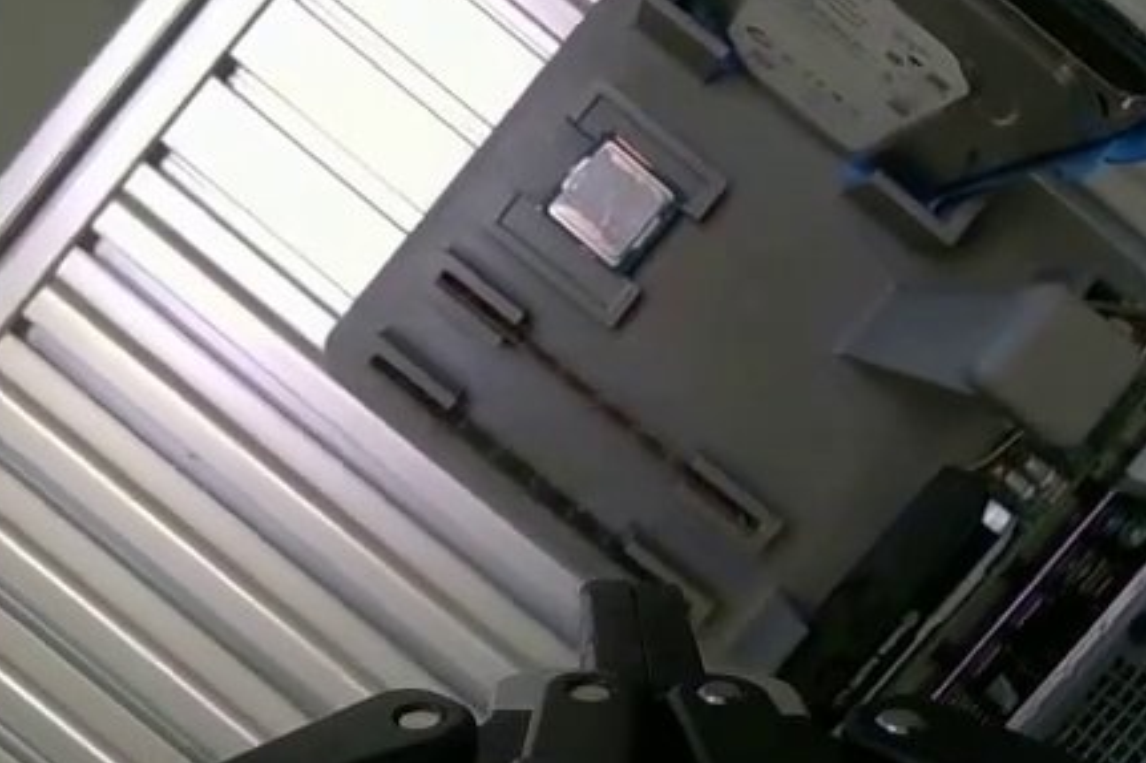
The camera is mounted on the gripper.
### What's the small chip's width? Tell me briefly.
3.5 centimeters

